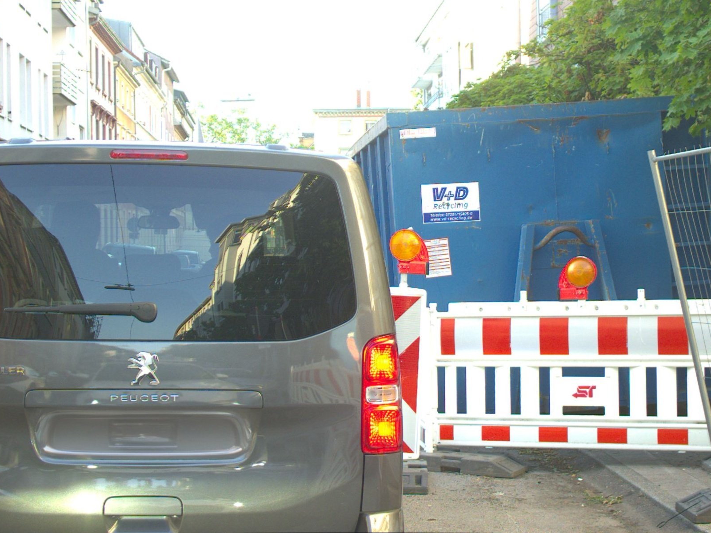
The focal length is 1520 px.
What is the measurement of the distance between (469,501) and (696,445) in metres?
1.51

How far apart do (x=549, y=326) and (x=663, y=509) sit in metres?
1.74

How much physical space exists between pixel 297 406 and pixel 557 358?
540 centimetres

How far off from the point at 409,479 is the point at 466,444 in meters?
5.21

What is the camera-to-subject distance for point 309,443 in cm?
514

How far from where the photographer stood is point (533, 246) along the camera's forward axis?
461 inches

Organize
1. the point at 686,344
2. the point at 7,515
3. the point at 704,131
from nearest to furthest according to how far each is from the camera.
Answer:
the point at 7,515, the point at 686,344, the point at 704,131

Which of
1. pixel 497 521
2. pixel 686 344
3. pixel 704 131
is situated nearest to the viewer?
pixel 497 521

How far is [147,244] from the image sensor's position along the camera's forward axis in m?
5.05

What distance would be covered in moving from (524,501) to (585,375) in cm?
244

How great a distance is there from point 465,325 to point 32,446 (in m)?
5.73

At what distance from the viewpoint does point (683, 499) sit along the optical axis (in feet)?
30.3

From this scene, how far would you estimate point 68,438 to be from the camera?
194 inches

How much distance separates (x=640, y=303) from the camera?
11.8m

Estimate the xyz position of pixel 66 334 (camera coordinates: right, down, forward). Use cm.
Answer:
(-94, 22, 498)

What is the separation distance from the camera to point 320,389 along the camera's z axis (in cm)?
507

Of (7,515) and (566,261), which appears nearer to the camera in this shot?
(7,515)

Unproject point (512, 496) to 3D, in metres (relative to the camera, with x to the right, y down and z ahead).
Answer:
(0.99, 1.44, 9.61)

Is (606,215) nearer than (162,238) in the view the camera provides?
No

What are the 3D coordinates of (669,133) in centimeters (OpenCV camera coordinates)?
(243, -103, 1178)

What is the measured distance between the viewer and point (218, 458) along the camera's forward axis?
197 inches

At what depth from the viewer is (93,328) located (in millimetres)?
5044

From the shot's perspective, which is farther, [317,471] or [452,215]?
[452,215]
